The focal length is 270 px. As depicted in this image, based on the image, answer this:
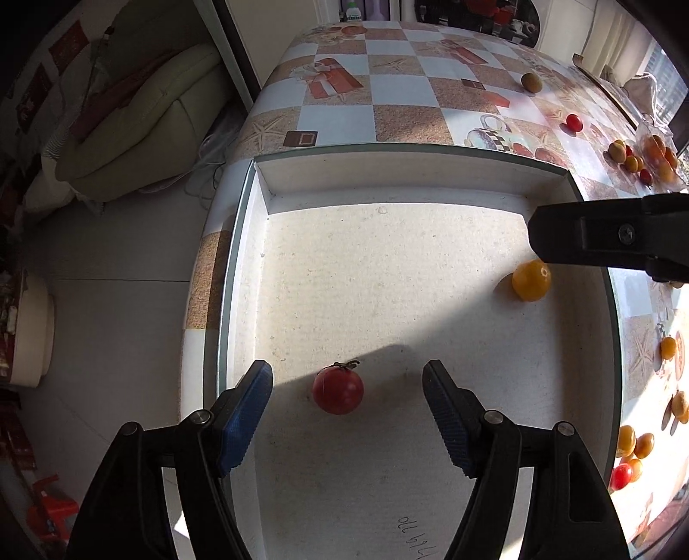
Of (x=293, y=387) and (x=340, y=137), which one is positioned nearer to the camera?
(x=293, y=387)

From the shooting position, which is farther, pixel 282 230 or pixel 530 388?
pixel 282 230

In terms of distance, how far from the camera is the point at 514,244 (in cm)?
14.2

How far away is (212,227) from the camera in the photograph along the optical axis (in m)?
0.166

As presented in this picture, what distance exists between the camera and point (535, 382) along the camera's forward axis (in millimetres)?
117

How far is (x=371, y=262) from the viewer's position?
0.481 ft

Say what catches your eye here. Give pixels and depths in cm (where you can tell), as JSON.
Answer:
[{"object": "yellow tomato", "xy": [532, 280], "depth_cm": 11.7}, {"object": "shallow white box", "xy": [401, 172], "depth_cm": 14.9}, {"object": "red tomato", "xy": [338, 390], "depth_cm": 11.0}, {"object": "sofa", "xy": [142, 125]}]

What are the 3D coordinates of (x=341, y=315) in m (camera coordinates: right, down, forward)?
(-0.003, 0.011, 0.139)

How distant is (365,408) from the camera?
0.125 m

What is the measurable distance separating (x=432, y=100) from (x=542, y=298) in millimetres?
197

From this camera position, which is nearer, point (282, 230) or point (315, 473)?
point (315, 473)

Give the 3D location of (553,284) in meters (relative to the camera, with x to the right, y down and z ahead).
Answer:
(0.131, -0.006, 0.132)

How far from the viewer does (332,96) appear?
0.655 feet

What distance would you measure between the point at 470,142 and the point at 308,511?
277mm

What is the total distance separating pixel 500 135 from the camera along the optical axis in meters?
0.173

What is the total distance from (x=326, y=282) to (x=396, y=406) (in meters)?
0.076

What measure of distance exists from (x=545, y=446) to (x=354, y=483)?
9.7 cm

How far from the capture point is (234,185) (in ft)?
0.571
